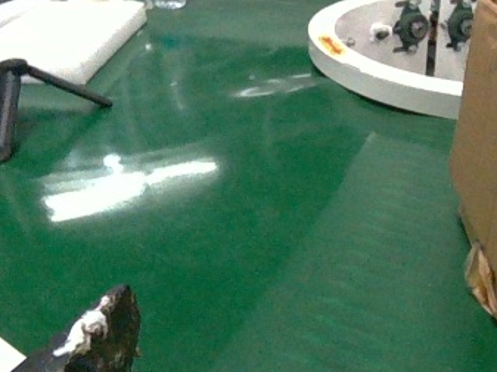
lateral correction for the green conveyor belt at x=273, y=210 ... left
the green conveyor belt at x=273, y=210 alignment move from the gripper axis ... 6 centimetres to the left / 23 centimetres down
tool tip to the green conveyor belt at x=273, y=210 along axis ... 36 centimetres
